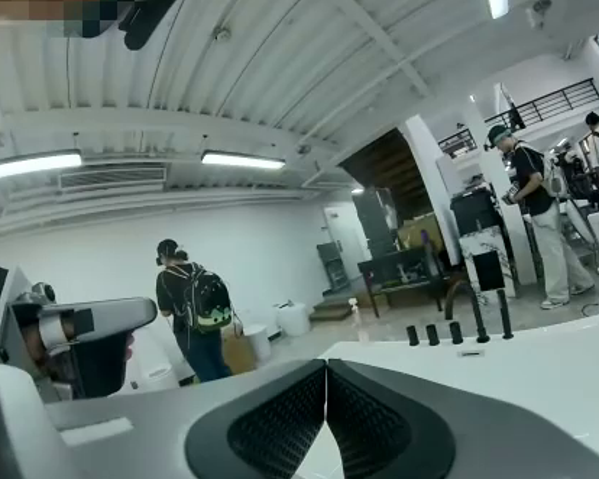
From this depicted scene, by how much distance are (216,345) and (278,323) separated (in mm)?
2075

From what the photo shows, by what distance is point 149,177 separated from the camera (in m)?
2.388

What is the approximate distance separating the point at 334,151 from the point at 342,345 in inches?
120.22

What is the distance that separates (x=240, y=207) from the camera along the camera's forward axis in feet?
12.843

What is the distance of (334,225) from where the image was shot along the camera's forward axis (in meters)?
5.271

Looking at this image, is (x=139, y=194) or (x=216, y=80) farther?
(x=139, y=194)

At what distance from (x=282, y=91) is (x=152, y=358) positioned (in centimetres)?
335.3

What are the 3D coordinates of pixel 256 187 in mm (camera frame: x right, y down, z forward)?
(-801, -968, 4038)

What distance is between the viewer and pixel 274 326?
3583mm

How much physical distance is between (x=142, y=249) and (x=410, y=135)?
13.576 feet

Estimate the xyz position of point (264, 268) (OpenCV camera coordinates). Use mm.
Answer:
(-631, 504, 3833)

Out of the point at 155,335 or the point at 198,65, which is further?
the point at 155,335

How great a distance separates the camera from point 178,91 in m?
1.682

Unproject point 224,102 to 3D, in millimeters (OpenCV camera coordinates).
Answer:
(-779, -1384, 2008)

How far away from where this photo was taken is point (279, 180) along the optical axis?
4240mm

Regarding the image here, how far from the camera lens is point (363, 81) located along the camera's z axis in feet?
7.099

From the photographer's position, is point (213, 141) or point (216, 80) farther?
point (213, 141)

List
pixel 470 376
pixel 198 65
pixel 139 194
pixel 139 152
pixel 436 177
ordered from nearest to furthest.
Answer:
pixel 470 376
pixel 198 65
pixel 139 152
pixel 139 194
pixel 436 177

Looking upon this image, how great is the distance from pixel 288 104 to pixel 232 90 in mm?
691

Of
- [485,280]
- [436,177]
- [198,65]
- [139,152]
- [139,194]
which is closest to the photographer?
[198,65]

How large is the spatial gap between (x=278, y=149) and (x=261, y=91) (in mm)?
1190

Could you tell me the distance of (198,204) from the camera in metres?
3.361

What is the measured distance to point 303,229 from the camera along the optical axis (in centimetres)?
469.6
